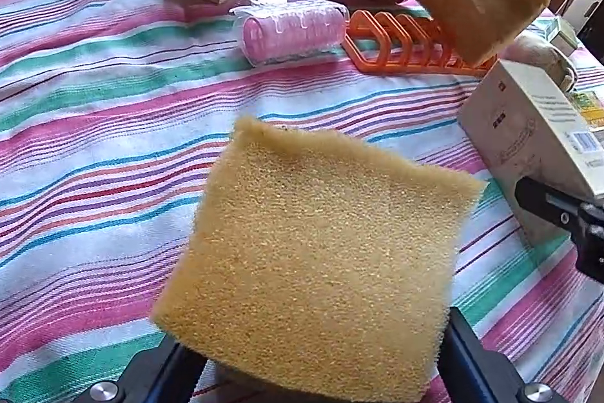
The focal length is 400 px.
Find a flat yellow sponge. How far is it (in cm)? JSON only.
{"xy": [322, 265], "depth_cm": 9.1}
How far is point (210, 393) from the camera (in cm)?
12.0
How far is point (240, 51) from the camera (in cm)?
22.7
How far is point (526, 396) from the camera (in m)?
0.070
